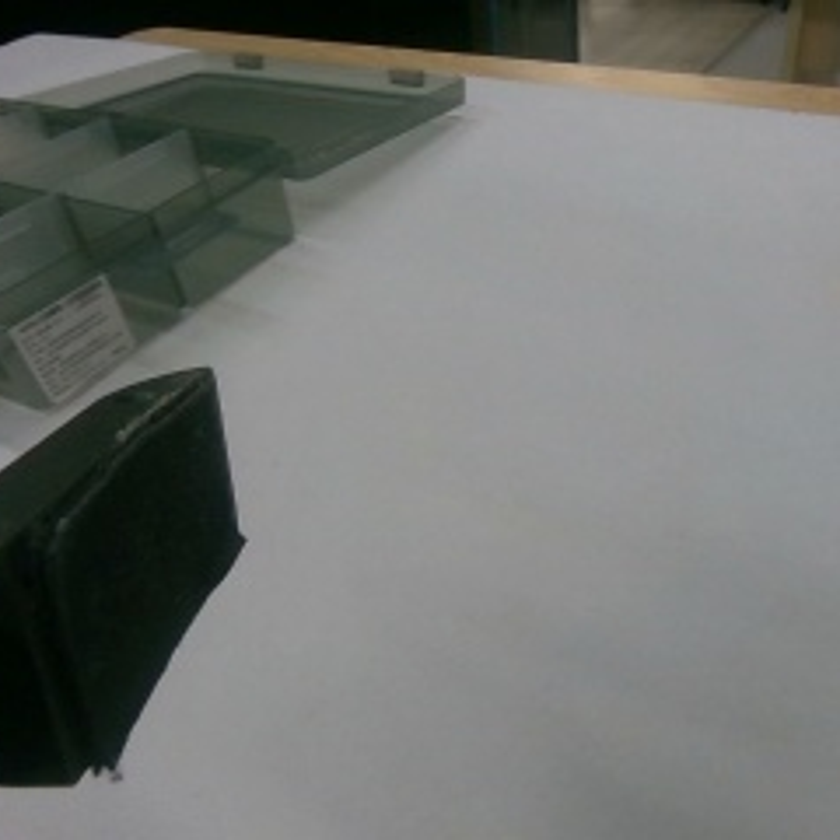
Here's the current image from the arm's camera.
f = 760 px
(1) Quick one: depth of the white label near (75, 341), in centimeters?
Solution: The depth is 24.0 centimeters.
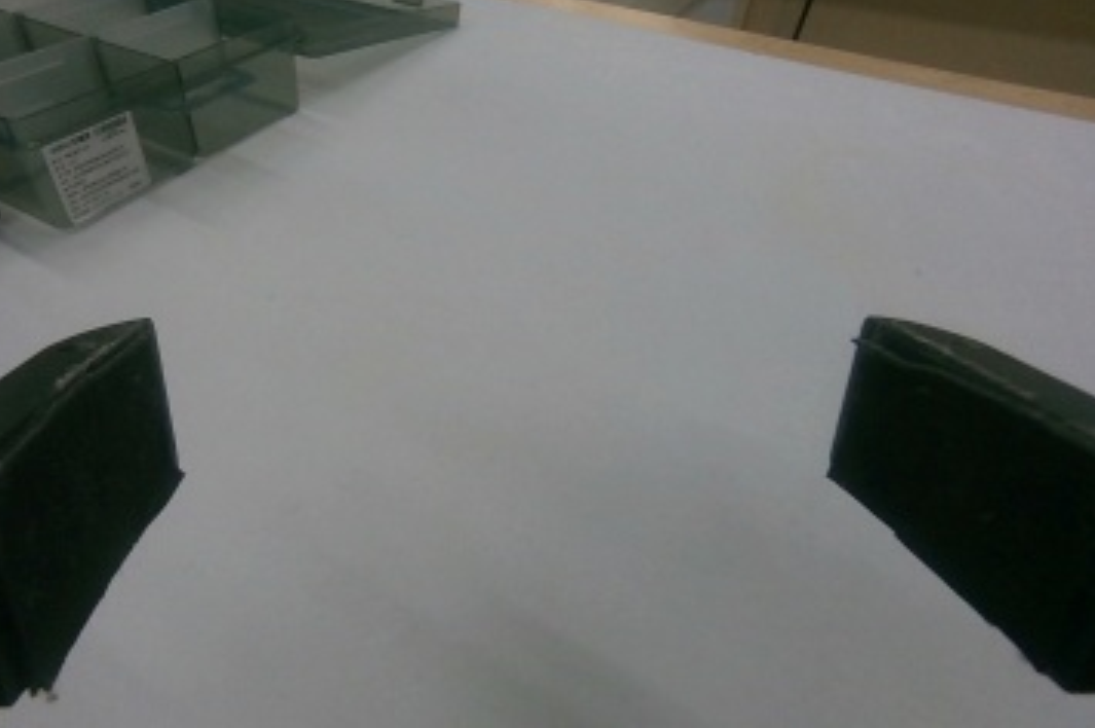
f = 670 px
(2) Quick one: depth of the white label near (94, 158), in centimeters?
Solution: The depth is 22.8 centimeters.
